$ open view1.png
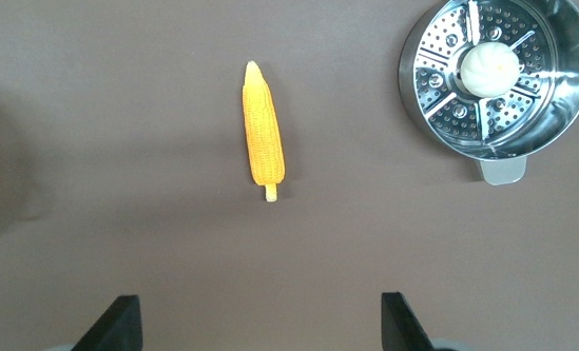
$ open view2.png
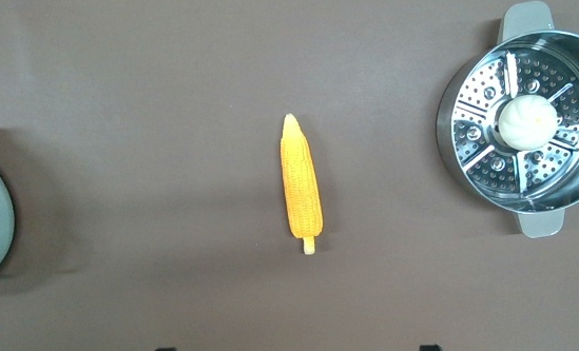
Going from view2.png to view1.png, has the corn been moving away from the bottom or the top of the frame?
The bottom

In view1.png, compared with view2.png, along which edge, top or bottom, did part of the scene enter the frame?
Bottom

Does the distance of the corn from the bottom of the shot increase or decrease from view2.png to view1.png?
Increase

